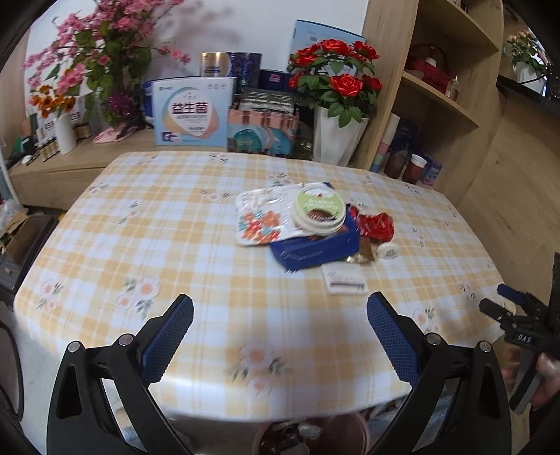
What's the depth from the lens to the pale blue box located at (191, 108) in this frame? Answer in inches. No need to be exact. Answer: 22 inches
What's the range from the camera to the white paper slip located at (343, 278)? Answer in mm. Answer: 301 millimeters
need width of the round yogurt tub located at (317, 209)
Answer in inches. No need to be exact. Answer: 3 inches
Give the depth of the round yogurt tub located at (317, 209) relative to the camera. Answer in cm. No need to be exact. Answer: 32 centimeters
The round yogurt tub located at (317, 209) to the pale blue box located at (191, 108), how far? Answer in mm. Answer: 542 millimeters
